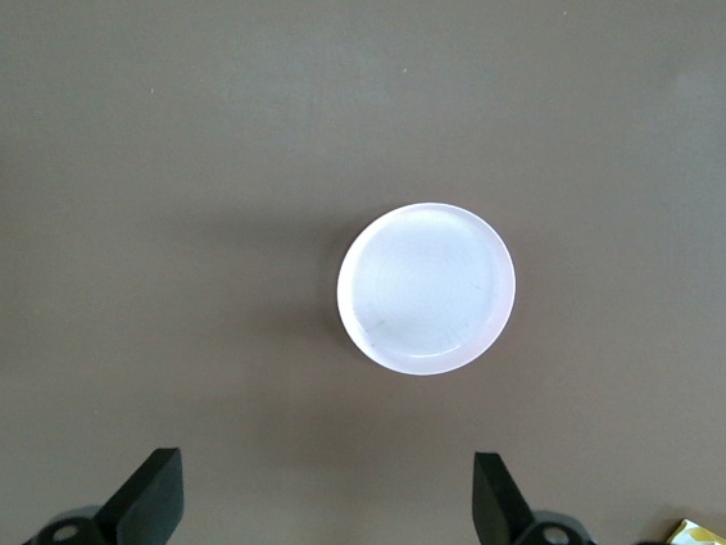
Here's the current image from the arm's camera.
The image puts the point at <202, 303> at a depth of 20.6 inches.
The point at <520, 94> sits 19.3 inches from the camera.
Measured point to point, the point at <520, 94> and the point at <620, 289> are 9.4 inches apart.
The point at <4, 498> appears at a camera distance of 22.3 inches.
